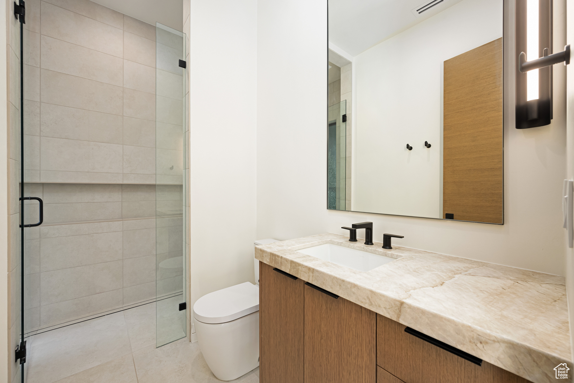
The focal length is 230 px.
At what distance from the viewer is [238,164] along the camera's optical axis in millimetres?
2074

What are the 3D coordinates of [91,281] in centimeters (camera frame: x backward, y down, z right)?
(-215, 82, -179)

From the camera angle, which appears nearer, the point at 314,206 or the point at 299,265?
the point at 299,265

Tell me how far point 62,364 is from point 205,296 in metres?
1.03

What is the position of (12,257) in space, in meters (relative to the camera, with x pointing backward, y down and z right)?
(-1.25, 0.35, -1.47)

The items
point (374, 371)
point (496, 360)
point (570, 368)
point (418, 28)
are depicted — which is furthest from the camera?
point (418, 28)

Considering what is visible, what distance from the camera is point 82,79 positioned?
2152mm

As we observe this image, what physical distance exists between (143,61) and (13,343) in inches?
98.9

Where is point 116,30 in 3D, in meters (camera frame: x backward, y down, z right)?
(-2.34, -1.61, -1.70)

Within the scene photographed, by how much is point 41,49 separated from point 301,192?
2530 millimetres

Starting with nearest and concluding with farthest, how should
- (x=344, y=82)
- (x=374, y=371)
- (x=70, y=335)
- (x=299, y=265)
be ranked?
(x=374, y=371) → (x=299, y=265) → (x=344, y=82) → (x=70, y=335)

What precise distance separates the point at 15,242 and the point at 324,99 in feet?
6.54

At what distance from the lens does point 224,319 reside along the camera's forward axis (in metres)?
1.32

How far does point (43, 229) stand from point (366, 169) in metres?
2.61

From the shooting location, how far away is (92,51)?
2211 millimetres

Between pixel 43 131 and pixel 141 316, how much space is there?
1.83 meters

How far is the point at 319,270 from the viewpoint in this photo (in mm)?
839

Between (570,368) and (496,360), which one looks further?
(496,360)

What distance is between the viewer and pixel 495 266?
85 centimetres

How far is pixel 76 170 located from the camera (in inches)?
83.3

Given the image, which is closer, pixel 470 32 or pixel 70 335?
pixel 470 32

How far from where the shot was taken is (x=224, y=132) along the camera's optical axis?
1.98 meters

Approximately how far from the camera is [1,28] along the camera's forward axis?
1.18 meters
